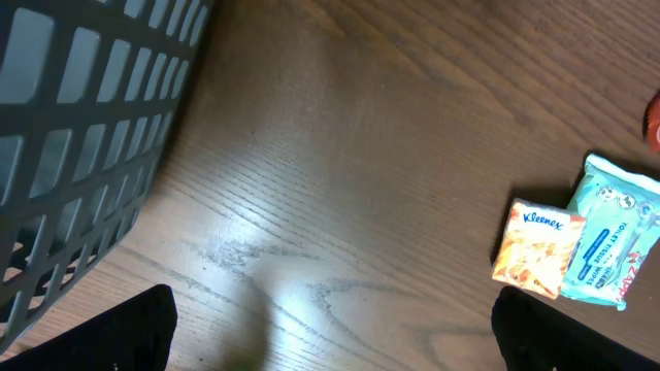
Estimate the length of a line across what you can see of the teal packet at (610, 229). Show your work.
Actual size ~ 12.0 cm
Edge pixels: (583, 300), (632, 173)
Size in the image = sqrt((632 - 583)**2 + (300 - 173)**2) = 136 px
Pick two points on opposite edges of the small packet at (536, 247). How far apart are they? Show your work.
Actual size ~ 5.8 cm
Edge pixels: (504, 236), (569, 258)
Size in the image = sqrt((569 - 504)**2 + (258 - 236)**2) = 69 px
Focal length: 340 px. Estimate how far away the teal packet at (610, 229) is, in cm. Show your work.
Depth = focal length * actual size / size in the image = 340 * 12.0 / 136 = 30.0 cm
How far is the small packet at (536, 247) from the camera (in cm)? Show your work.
Depth = focal length * actual size / size in the image = 340 * 5.8 / 69 = 28.6 cm
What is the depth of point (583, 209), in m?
0.29
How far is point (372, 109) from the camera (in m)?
0.28
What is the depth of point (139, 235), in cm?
30.1
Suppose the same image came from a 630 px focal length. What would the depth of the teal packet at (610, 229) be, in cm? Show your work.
Depth = focal length * actual size / size in the image = 630 * 12.0 / 136 = 55.6 cm
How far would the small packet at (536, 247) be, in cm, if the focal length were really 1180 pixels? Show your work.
Depth = focal length * actual size / size in the image = 1180 * 5.8 / 69 = 99.2 cm
